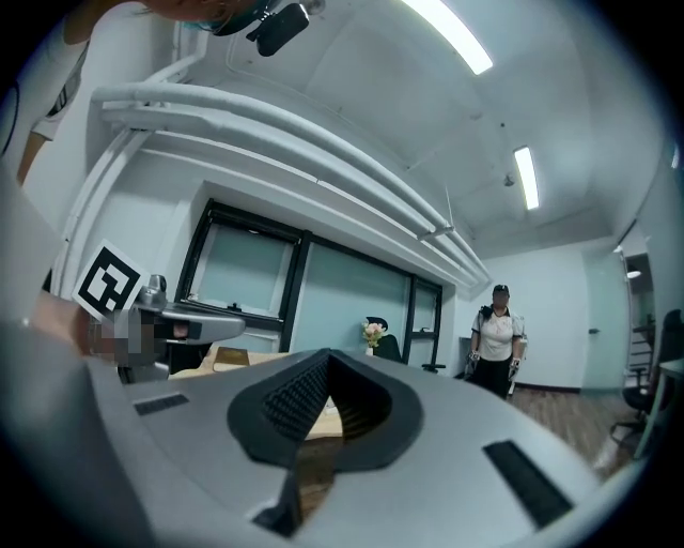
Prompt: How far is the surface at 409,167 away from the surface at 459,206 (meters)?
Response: 1.296 meters

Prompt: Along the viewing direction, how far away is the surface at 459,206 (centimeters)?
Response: 232.8 centimeters

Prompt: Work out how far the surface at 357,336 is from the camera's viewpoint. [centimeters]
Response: 166.0 centimeters

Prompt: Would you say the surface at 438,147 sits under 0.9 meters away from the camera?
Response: nope

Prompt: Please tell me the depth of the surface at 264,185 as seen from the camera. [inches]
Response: 40.9 inches

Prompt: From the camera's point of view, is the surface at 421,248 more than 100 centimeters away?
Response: yep

